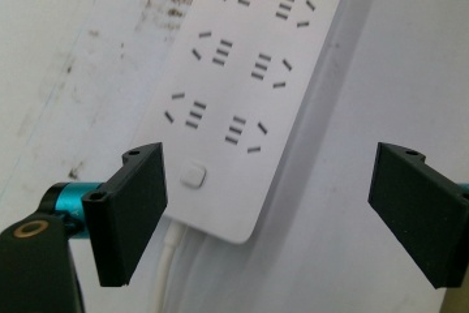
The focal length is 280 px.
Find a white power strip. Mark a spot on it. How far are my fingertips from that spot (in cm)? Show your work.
Where the fingertips would meet: pixel (267, 175), depth ≈ 11.4 cm
White power strip: pixel (227, 101), depth ≈ 16.9 cm
Ahead = object depth - fingertip depth = 16.9 - 11.4 = 5.5 cm
Right of the fingertips ≈ -1.9 cm
Down from the fingertips ≈ -4.0 cm
Straight-line distance = sqrt(ahead^2 + right^2 + down^2) = sqrt(5.5^2 + (-1.9)^2 + (-4.0)^2) = 7.1 cm
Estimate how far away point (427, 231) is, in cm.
7.8
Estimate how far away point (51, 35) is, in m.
0.205
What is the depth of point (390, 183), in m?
0.097
